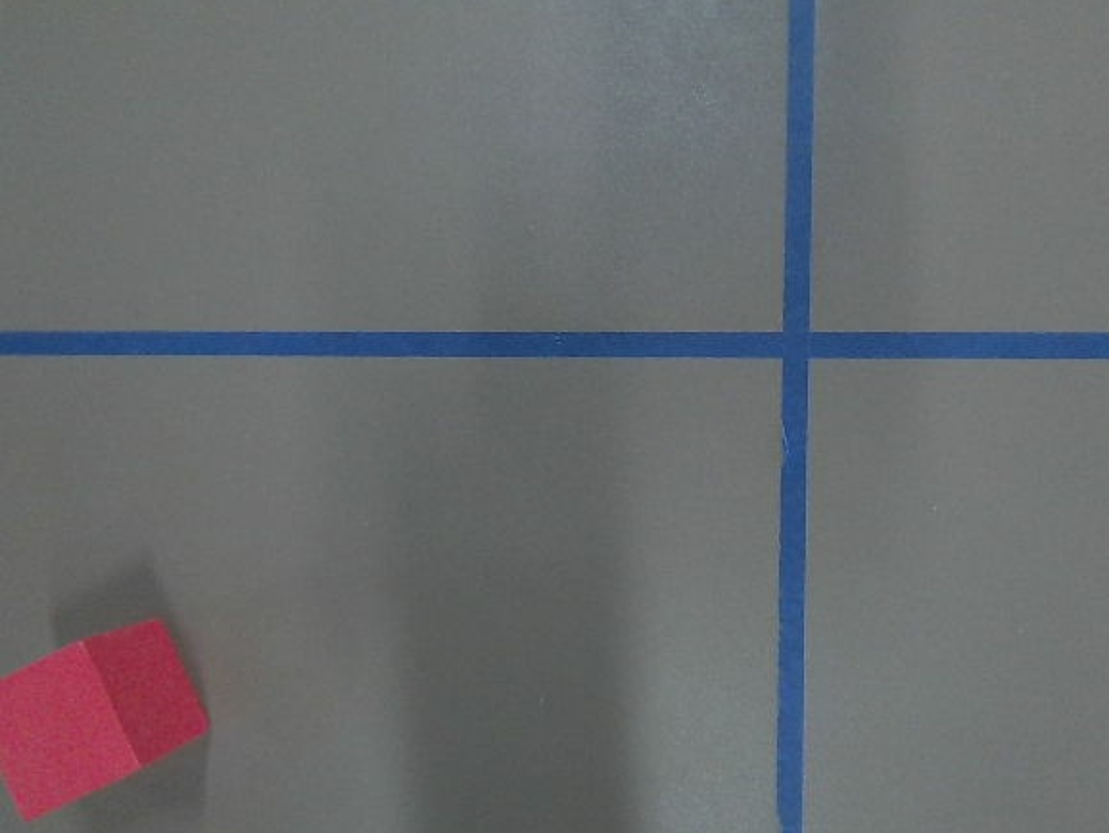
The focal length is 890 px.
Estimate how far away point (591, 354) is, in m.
0.352
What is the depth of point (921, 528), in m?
0.342
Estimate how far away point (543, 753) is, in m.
0.353
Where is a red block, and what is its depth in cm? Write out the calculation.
Location: (108, 703)
Opposite edges: (60, 651), (119, 779)
Size in the image = sqrt((119 - 60)**2 + (779 - 651)**2) = 141 px
Real size ~ 5.0 cm
Distance from the camera = focal length * real size / size in the image = 890 * 5.0 / 141 = 31.6 cm
